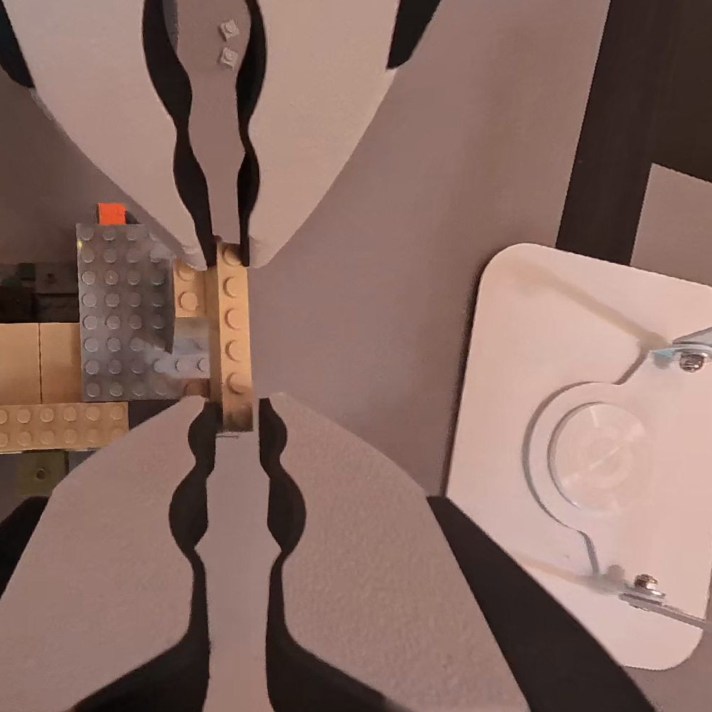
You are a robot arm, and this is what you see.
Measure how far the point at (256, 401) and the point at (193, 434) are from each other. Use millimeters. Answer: 200 millimeters.
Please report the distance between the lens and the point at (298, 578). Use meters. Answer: 0.076 meters.
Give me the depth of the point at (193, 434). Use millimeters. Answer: 107 millimeters.
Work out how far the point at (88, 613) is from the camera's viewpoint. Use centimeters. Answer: 6.5 centimeters.
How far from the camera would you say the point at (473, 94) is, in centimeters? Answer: 37.8 centimeters.
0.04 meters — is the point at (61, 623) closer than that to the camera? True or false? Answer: False.
